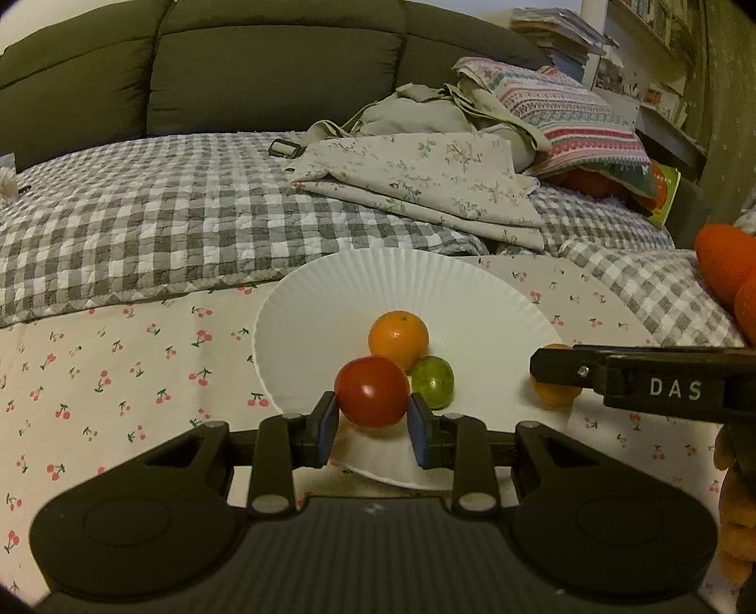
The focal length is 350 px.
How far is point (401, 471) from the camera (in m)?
0.155
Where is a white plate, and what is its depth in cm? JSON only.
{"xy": [313, 322], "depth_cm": 24.3}
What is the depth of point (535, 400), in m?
0.208
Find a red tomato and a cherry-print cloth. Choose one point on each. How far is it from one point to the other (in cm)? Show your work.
Red tomato: pixel (371, 388), depth ≈ 14.8 cm
Cherry-print cloth: pixel (95, 387), depth ≈ 19.4 cm
Gap across the image ≈ 20.2 cm
Depth gap = 19.4 − 14.8 = 4.6 cm
Total distance = √(gap across the image² + depth gap²) = √(20.2² + 4.6²) = 20.7 cm
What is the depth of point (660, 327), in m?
0.282
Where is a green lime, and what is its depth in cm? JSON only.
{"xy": [431, 371], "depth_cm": 21.7}
